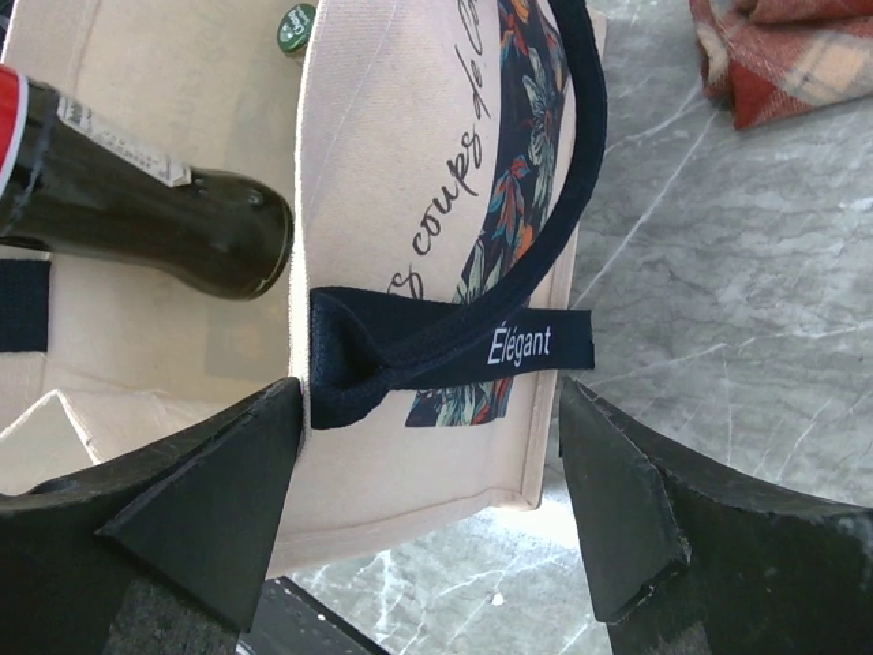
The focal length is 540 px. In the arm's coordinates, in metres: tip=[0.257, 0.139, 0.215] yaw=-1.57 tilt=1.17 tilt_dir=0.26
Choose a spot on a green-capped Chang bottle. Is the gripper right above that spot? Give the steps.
Green-capped Chang bottle: pixel (295, 27)
Spot straight below the gripper: (617, 420)
Offset right in the image ~ -0.104 m
Offset up in the image ~ 0.191 m
Image right, in the arm's axes = (cos(yaw), sin(yaw)) = (cos(-1.57), sin(-1.57)) = (0.001, -1.000)
Image up, in the arm's axes = (-sin(yaw), cos(yaw)) = (1.000, 0.001)
Move = offset right * image right + offset up * image up = -0.104 * (0.001, -1.000) + 0.191 * (1.000, 0.001) = (0.191, 0.104) m
New position = tip + move = (0.257, 0.139) + (0.191, 0.104) = (0.448, 0.243) m
Length of the move = sqrt(0.191**2 + 0.104**2) = 0.217 m
Lined up (within 0.02 m)? 0.217 >= 0.02, so no
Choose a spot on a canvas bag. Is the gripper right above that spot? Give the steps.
Canvas bag: pixel (146, 358)
Spot straight below the gripper: (617, 420)
Offset right in the image ~ -0.173 m
Offset up in the image ~ 0.024 m
Image right, in the arm's axes = (cos(yaw), sin(yaw)) = (cos(-1.57), sin(-1.57)) = (0.001, -1.000)
Image up, in the arm's axes = (-sin(yaw), cos(yaw)) = (1.000, 0.001)
Move = offset right * image right + offset up * image up = -0.173 * (0.001, -1.000) + 0.024 * (1.000, 0.001) = (0.024, 0.173) m
New position = tip + move = (0.257, 0.139) + (0.024, 0.173) = (0.281, 0.312) m
Length of the move = sqrt(0.024**2 + 0.173**2) = 0.175 m
Lined up (within 0.02 m)? 0.175 >= 0.02, so no
